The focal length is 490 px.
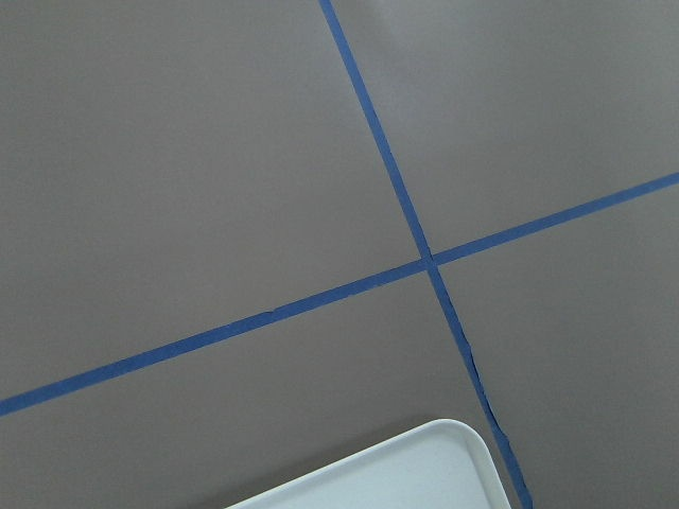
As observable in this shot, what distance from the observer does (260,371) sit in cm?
35.9

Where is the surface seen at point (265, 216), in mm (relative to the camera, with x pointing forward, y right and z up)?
(388, -58, 32)

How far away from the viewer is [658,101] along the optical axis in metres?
0.482

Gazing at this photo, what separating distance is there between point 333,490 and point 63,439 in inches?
7.32

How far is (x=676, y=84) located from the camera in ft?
1.612

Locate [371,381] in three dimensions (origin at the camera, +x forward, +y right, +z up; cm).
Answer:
(37.1, 2.4, -9.3)

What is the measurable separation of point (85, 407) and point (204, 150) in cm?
20.7

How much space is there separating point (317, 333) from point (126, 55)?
27.3cm

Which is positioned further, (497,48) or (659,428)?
(497,48)

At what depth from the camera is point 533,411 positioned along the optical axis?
386 millimetres

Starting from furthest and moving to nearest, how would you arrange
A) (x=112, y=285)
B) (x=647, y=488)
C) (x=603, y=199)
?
(x=603, y=199)
(x=647, y=488)
(x=112, y=285)

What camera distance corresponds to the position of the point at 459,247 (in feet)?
1.343

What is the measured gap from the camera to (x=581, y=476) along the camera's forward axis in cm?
38.0

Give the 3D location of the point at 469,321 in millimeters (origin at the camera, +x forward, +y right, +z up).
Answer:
(395, 104, -52)

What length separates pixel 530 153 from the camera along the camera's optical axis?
0.443m

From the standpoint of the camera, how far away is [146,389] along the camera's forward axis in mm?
344

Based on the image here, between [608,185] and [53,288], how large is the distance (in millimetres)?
466

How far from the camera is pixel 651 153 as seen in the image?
46.6cm

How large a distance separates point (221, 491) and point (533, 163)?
0.367m

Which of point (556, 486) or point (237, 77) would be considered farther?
point (237, 77)

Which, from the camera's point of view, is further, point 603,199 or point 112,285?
point 603,199

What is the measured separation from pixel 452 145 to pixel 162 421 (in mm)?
318

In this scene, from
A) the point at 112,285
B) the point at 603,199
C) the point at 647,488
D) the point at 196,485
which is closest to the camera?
the point at 196,485
